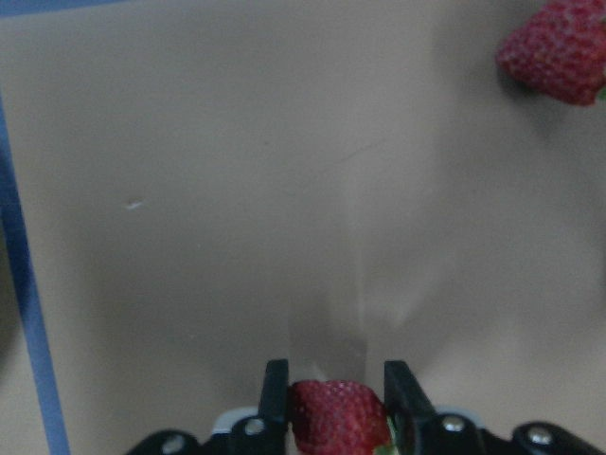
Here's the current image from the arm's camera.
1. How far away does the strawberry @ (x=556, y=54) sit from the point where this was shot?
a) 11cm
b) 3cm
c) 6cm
a) 11cm
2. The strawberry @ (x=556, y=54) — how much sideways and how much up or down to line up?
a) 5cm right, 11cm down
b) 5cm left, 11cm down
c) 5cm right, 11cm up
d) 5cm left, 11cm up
c) 5cm right, 11cm up
